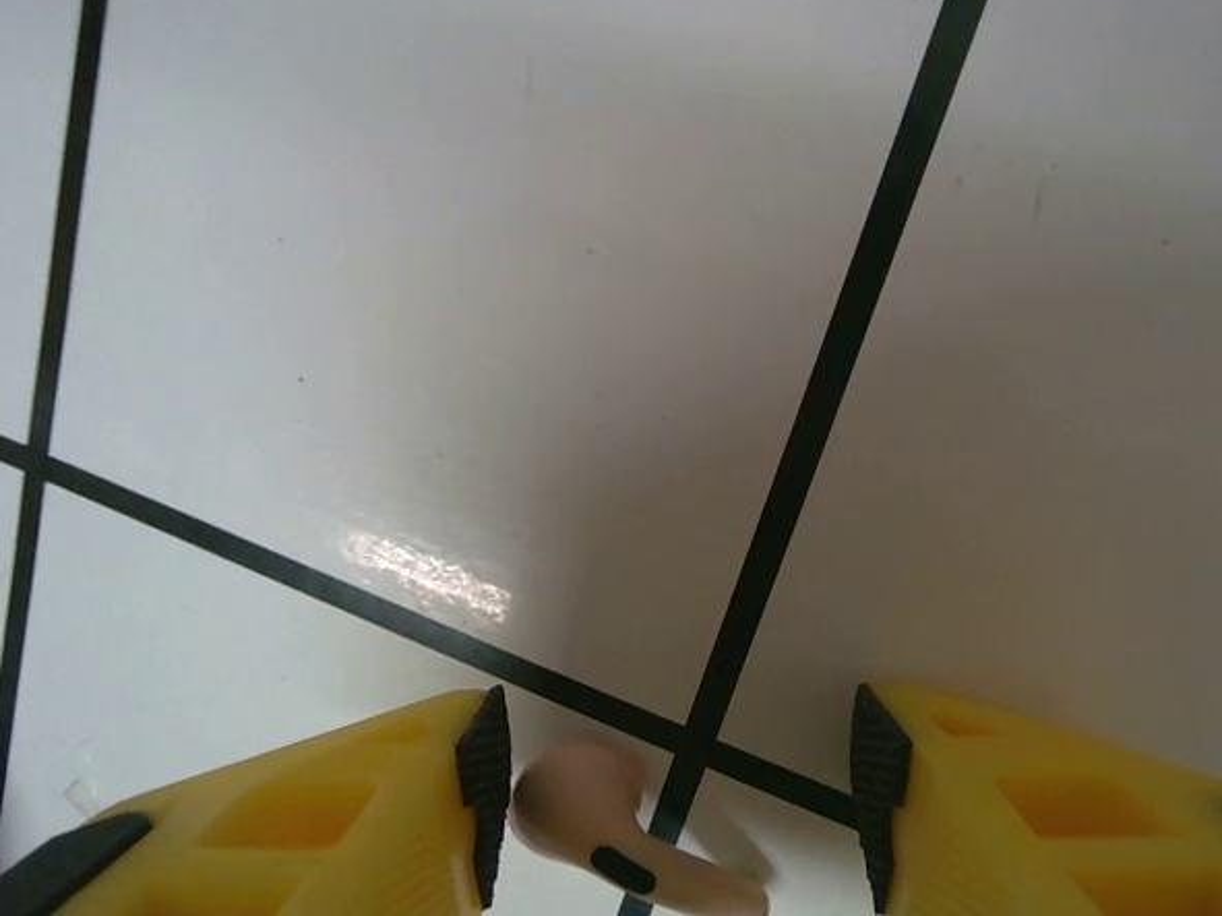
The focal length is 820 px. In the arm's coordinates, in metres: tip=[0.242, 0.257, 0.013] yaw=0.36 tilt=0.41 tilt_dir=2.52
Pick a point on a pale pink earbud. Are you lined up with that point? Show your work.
Pale pink earbud: pixel (602, 834)
Where the gripper would land: (688, 710)
Offset right in the image ≈ -0.008 m
Offset up in the image ≈ -0.012 m
Image right, in the arm's axes = (cos(yaw), sin(yaw)) = (cos(0.36), sin(0.36)) = (0.936, 0.352)
Image up, in the arm's axes = (-sin(yaw), cos(yaw)) = (-0.352, 0.936)
Move = offset right · image right + offset up · image up = -0.008 · (0.936, 0.352) + (-0.012) · (-0.352, 0.936) = (-0.003, -0.014) m
New position = tip + move = (0.242, 0.257) + (-0.003, -0.014) = (0.239, 0.243) m
Distance to move = √((-0.003)² + (-0.014)²) = 0.014 m
Lined up (within 0.02 m)? 0.014 < 0.02, so yes
